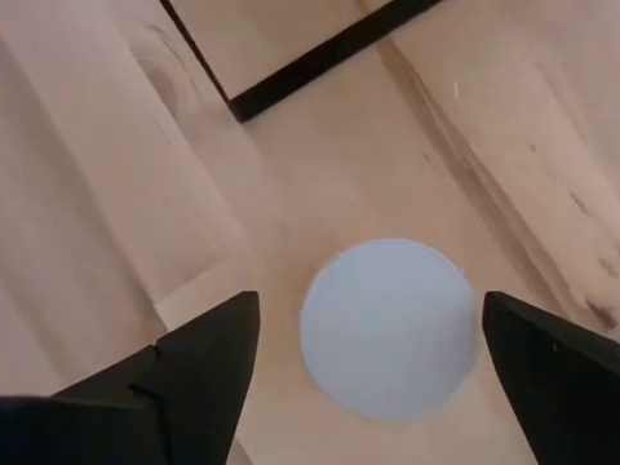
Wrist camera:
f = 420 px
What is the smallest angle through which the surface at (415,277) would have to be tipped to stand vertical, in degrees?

86

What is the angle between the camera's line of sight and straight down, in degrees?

3

